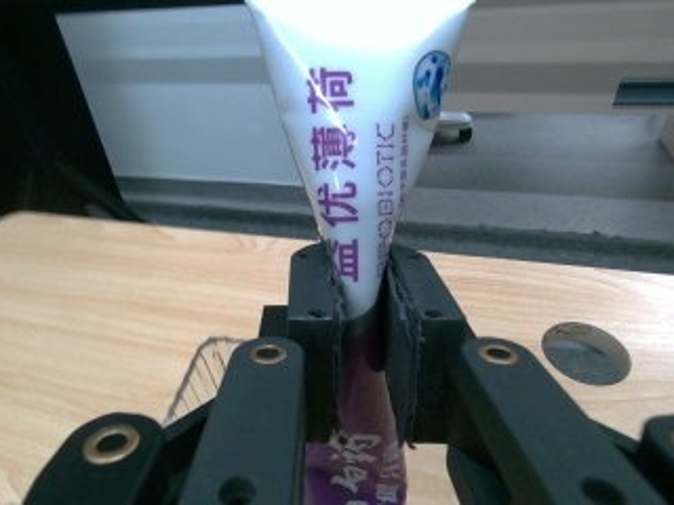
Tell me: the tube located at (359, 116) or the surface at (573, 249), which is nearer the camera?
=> the tube located at (359, 116)
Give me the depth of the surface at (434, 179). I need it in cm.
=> 156.4 centimetres
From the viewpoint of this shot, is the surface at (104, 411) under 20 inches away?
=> yes
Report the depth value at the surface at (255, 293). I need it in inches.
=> 14.0 inches
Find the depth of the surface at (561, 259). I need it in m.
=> 1.249 metres
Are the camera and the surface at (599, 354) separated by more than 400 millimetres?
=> no
